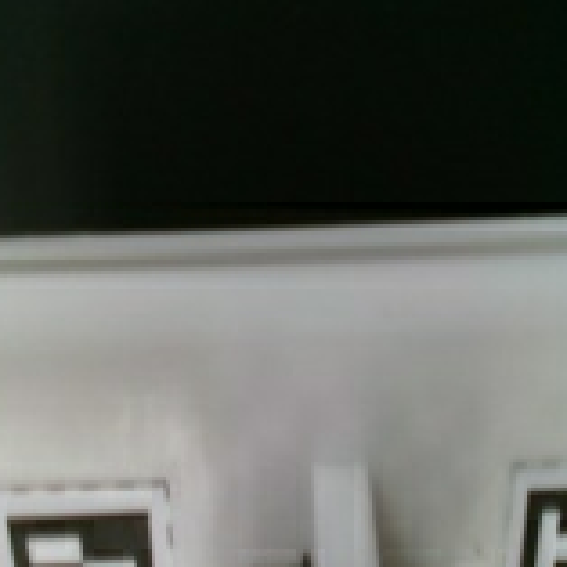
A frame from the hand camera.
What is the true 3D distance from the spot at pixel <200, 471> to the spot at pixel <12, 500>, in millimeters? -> 36
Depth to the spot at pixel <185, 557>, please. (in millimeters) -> 113
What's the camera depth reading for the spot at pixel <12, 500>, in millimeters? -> 111
